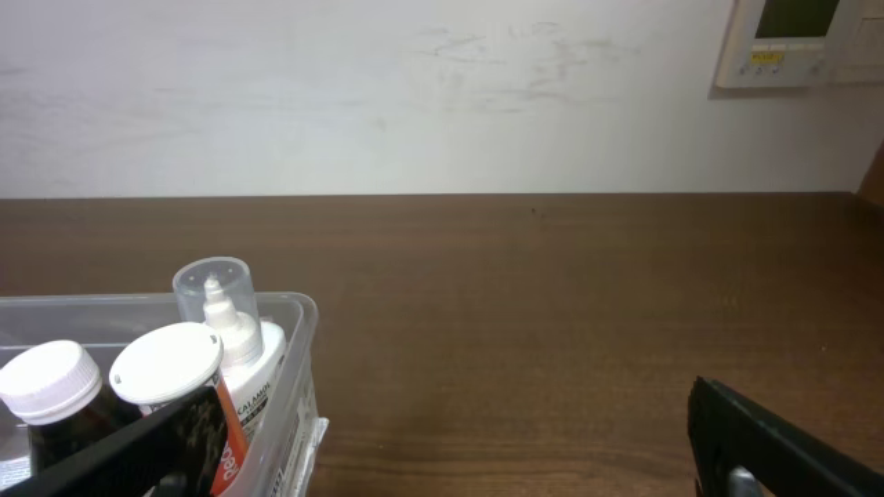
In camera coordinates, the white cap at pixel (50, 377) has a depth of 180 mm.
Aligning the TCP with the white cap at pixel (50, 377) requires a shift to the left.
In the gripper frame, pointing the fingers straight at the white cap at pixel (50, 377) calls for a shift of 157 mm left and 52 mm down.
